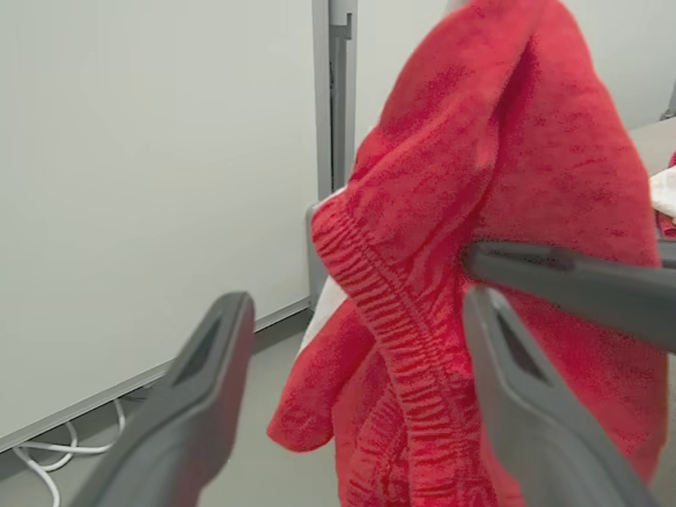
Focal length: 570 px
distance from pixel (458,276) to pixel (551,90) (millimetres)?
They're about 54 millimetres apart.

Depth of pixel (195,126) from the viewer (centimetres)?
69.6 centimetres or so.

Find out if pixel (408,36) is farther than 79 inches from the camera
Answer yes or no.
no

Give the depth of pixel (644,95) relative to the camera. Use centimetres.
About 130.7 centimetres.

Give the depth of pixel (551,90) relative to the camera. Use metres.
Approximately 0.131 metres.

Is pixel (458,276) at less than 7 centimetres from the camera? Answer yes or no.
no

